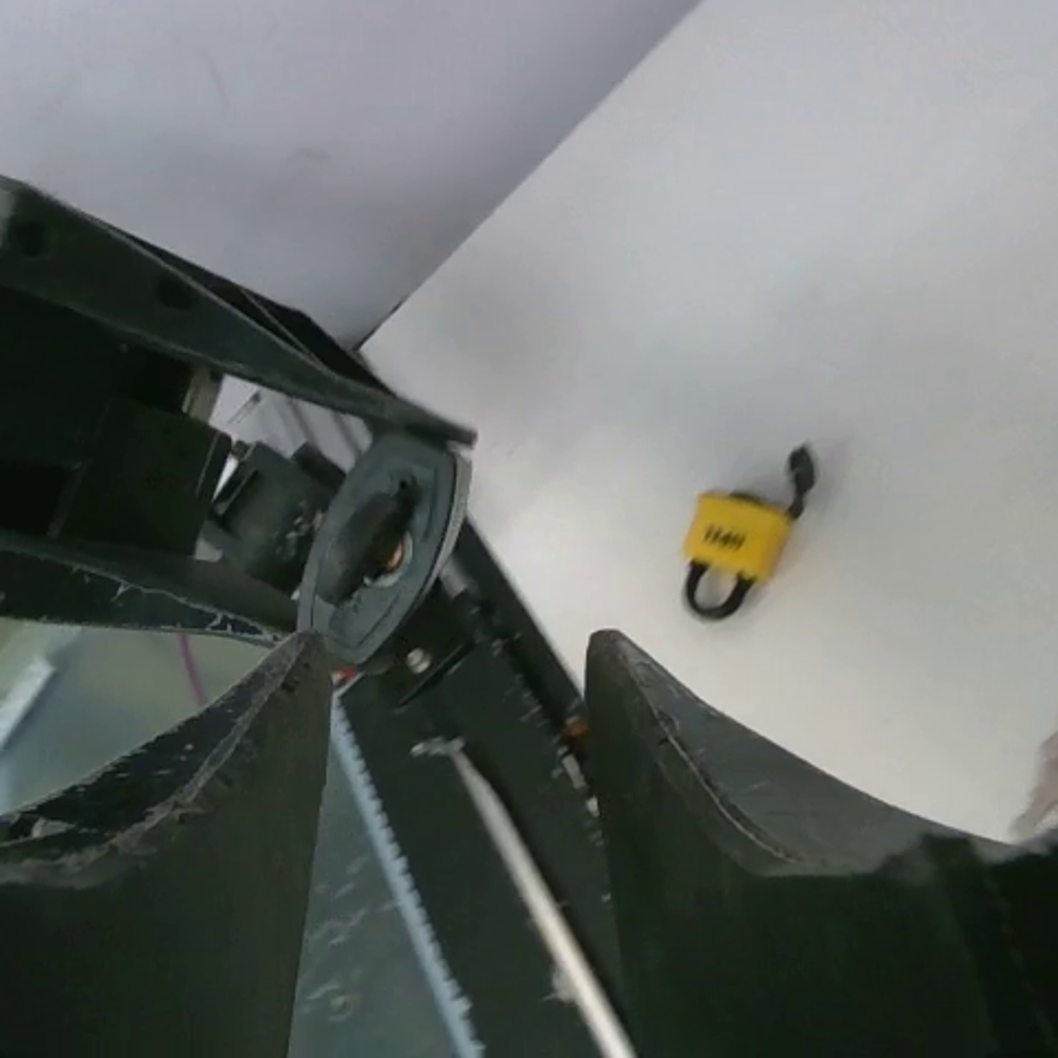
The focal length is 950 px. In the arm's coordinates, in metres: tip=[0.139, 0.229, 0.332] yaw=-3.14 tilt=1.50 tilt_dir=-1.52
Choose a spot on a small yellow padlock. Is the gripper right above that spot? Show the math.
Small yellow padlock: at (741, 523)
Spot straight below the gripper: (963, 957)
Gap right in the picture ~ -0.042 m
Gap up in the picture ~ 0.204 m
Picture right, in the arm's axes = (cos(yaw), sin(yaw)) = (cos(-3.14), sin(-3.14)) = (-1.000, -0.002)
Picture up, in the arm's axes = (-sin(yaw), cos(yaw)) = (0.002, -1.000)
Move = gap right * picture right + gap up * picture up = -0.042 * (-1.000, -0.002) + 0.204 * (0.002, -1.000) = (0.042, -0.204) m
New position = tip + move = (0.139, 0.229) + (0.042, -0.204) = (0.181, 0.025) m
Length of the move = sqrt(0.042**2 + (-0.204)**2) = 0.208 m
Lined up (within 0.02 m)? 0.208 >= 0.02, so no
